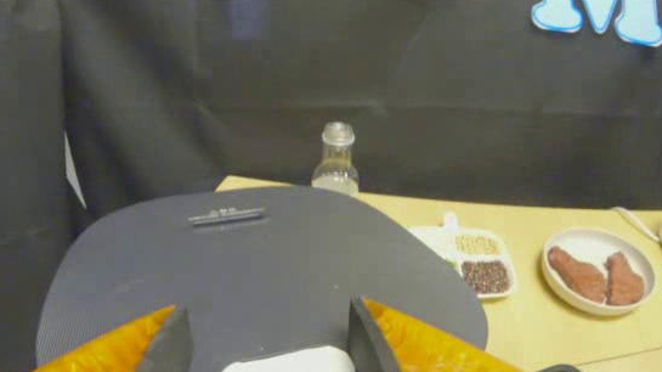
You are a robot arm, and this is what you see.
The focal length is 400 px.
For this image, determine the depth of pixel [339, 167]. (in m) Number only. 0.499
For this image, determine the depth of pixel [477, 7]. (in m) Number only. 0.589
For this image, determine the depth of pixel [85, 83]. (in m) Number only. 0.672
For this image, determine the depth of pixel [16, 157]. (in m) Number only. 0.567
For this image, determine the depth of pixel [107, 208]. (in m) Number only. 0.863
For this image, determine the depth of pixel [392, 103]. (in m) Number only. 0.688
